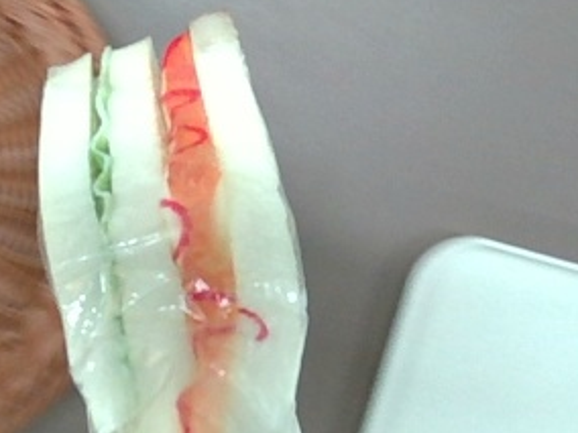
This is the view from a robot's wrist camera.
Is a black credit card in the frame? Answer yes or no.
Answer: no
